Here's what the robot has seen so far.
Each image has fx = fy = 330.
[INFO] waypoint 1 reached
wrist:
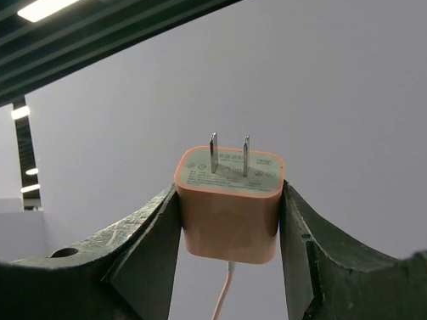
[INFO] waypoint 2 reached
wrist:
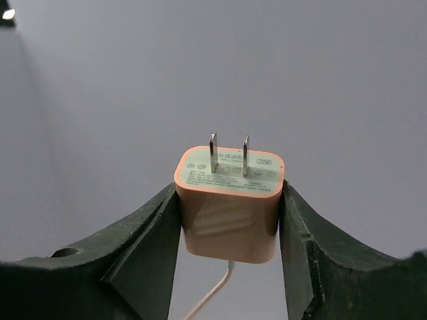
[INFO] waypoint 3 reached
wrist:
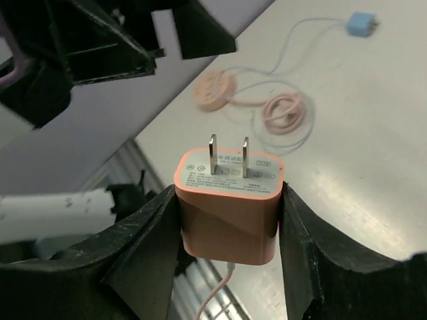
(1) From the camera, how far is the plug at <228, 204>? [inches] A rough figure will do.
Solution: 5 inches
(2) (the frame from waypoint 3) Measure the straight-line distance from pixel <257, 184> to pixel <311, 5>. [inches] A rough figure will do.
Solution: 30 inches
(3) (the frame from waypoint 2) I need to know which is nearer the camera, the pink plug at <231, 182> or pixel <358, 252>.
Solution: Pixel <358, 252>
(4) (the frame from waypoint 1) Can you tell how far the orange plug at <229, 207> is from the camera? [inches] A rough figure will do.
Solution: 5 inches
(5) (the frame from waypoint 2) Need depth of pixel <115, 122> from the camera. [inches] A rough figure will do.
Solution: 30 inches
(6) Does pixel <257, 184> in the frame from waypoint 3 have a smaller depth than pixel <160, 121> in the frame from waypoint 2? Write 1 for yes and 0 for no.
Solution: 1
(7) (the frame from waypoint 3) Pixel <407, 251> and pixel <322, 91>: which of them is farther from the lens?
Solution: Pixel <322, 91>
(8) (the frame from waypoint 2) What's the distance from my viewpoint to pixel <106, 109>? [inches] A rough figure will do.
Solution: 30 inches
